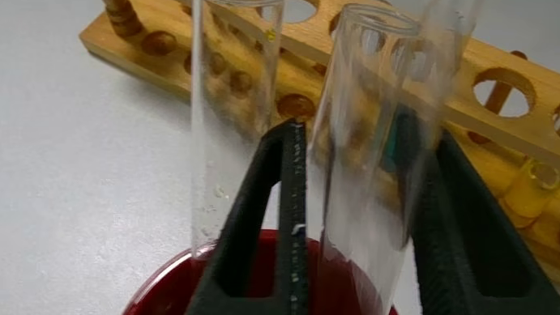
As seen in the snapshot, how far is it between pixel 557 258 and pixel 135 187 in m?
0.202

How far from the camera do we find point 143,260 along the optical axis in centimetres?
24.8

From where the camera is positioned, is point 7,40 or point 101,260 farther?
point 7,40

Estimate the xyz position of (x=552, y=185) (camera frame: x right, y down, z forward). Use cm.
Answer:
(10.7, 1.1, 20.0)

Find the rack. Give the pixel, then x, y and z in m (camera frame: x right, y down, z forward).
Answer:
(519, 80), at (0.088, -0.028, 0.189)

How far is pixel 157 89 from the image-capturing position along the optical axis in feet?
0.985

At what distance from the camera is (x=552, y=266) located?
0.226 meters

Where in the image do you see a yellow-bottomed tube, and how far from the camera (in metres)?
(531, 189), 0.209 metres

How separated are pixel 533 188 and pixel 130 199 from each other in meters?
0.185

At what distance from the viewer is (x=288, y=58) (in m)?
0.289

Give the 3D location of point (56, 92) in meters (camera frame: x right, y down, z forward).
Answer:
(-0.124, -0.036, 0.301)

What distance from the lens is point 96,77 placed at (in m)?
0.307

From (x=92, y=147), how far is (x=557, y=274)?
0.235 m

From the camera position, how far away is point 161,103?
29.6 cm

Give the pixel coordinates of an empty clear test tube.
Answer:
(361, 185)

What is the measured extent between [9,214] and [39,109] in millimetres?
63

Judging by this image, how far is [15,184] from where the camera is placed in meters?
0.271

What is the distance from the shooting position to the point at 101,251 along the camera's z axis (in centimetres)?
25.1

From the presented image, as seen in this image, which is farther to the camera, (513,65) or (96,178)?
(96,178)
